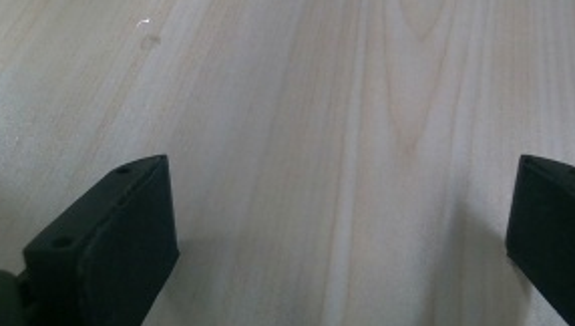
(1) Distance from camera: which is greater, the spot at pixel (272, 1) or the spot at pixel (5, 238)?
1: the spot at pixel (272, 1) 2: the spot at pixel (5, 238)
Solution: 1
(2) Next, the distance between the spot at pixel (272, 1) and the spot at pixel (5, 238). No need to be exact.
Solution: 4 inches
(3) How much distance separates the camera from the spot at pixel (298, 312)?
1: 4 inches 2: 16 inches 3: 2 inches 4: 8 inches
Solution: 1
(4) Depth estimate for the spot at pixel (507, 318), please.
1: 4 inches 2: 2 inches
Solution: 1
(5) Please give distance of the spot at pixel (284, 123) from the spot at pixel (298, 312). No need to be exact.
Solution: 2 inches
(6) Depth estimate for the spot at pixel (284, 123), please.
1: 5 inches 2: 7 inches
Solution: 1
